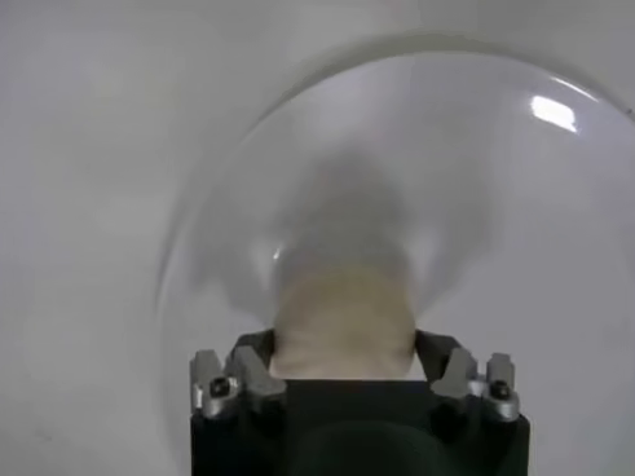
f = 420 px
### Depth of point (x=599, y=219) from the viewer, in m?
~0.241m

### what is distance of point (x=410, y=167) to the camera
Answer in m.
~0.237m

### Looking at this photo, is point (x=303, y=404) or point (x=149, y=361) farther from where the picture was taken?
Point (x=149, y=361)

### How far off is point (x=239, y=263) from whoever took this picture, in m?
~0.230m

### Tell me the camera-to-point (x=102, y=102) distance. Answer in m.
~0.242m

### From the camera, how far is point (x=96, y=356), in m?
~0.243m

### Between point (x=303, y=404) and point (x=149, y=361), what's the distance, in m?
~0.132m

